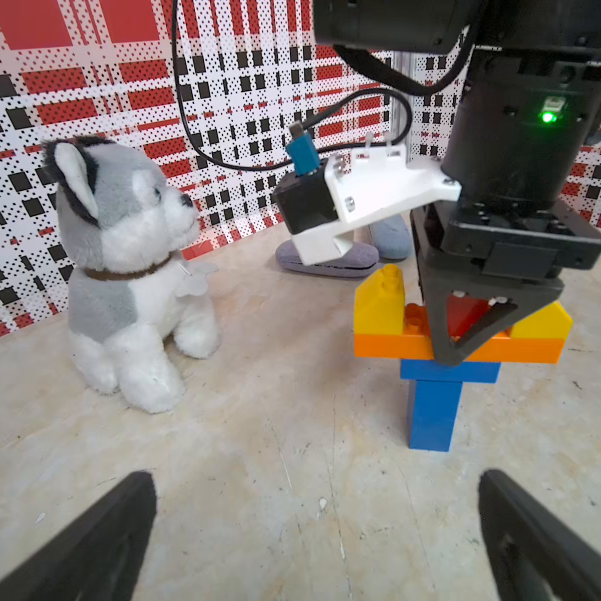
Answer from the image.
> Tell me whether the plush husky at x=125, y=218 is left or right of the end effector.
Left
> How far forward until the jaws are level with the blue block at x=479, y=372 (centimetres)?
Approximately 11.8 centimetres
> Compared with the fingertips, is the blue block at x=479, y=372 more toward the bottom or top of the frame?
Top
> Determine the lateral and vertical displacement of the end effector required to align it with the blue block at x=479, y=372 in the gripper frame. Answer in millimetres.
Right 112 millimetres / down 57 millimetres
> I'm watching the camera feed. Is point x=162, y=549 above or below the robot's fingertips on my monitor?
Below
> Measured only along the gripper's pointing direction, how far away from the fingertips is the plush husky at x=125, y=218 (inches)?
Approximately 8.4 inches
